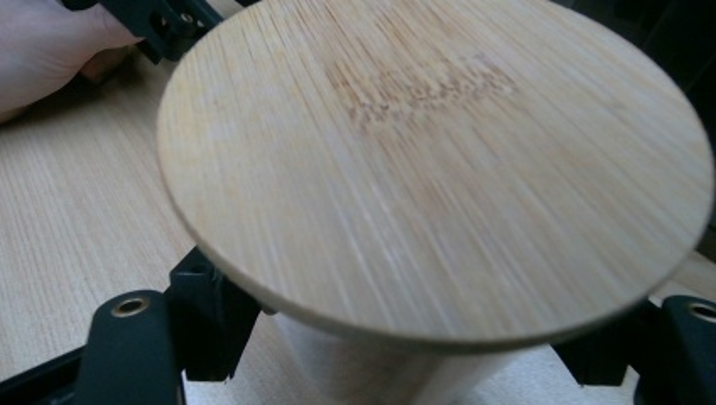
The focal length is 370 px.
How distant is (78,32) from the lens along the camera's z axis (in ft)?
0.566

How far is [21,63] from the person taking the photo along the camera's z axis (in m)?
0.171

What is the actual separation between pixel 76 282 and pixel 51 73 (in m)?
0.108

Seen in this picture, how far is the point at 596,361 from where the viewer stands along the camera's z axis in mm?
76

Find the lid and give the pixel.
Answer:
(431, 169)

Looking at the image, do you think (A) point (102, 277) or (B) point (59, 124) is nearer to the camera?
(A) point (102, 277)

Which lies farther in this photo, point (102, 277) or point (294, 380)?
point (102, 277)

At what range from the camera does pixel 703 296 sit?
0.139 meters

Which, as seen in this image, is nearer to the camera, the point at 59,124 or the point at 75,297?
the point at 75,297

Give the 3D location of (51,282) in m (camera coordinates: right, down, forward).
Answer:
(-0.123, 0.033, 0.147)

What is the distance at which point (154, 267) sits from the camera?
0.150 metres

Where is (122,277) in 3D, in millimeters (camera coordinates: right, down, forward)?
(-95, 31, 148)

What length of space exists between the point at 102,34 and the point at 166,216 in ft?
0.309

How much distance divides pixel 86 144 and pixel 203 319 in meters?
0.173

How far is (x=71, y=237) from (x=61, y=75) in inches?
3.40

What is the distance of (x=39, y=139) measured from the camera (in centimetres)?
19.8

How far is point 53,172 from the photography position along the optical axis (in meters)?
0.182

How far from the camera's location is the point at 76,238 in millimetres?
159
